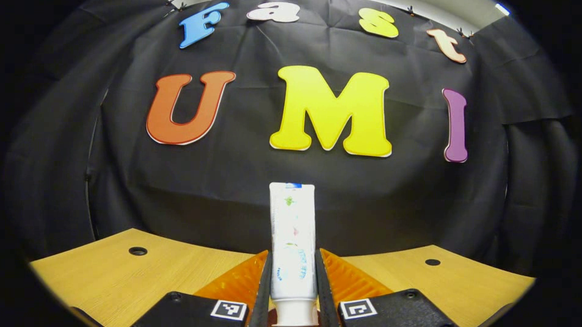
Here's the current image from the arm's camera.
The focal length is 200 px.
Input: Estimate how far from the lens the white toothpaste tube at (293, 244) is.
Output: about 0.130 metres
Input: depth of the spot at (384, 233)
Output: about 0.491 metres
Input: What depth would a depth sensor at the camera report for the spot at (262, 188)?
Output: about 0.474 metres
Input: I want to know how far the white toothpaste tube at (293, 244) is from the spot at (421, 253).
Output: about 0.586 metres
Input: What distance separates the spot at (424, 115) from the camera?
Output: about 0.505 metres
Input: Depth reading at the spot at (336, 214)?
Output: about 0.479 metres
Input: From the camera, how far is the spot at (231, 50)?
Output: about 0.516 metres
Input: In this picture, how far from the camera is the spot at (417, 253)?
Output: about 0.460 metres
